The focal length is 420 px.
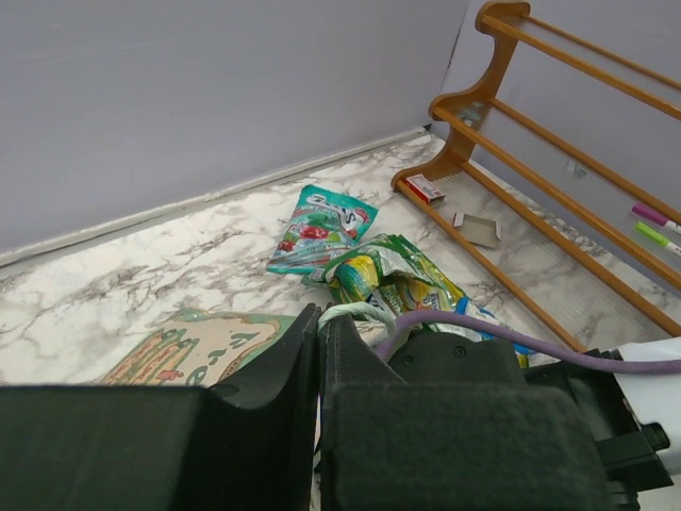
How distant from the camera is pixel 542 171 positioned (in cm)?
60.4

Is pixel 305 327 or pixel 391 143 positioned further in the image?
pixel 391 143

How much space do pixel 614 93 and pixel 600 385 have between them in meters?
0.624

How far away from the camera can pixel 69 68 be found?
461mm

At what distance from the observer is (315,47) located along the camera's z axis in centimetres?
64.8

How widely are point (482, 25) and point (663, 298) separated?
1.687 ft

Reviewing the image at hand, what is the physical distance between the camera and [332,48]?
0.670 m

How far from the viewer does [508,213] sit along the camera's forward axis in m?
0.760

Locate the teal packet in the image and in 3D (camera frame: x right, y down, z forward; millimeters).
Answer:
(319, 226), at (-35, -49, 588)

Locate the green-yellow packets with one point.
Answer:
(396,275)

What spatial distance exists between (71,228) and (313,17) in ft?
1.513

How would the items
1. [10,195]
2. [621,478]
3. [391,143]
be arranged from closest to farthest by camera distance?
[621,478] < [10,195] < [391,143]

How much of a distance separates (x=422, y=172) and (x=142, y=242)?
1.593 feet

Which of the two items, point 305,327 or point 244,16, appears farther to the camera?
point 244,16

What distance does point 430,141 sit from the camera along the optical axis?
2.988 feet

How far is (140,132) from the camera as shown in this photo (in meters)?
0.559

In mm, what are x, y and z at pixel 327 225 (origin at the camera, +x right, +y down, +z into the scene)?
(-24, -51, 593)

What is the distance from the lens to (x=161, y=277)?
552 millimetres

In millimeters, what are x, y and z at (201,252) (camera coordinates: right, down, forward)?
(-203, -12, 593)
